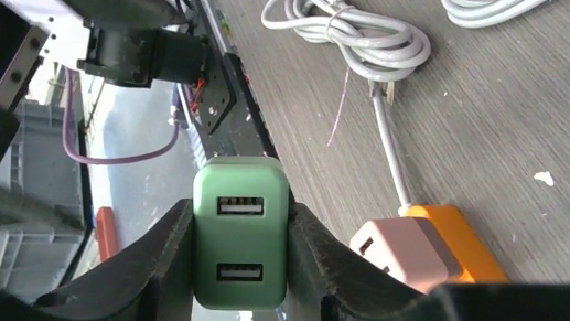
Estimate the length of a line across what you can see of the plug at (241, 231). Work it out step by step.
Actual size ~ 4.1 cm
Endpoints: (241, 157), (241, 309)
Apparent size = 309 - 157 = 152 px
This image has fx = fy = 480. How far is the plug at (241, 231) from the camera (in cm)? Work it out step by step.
Depth = focal length * actual size / apparent size = 480 * 4.1 / 152 = 12.9 cm
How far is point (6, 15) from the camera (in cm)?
23.0
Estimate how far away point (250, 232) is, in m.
0.13
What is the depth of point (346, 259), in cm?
9.4
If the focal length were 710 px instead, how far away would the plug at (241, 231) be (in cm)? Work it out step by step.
Depth = focal length * actual size / apparent size = 710 * 4.1 / 152 = 19.2 cm
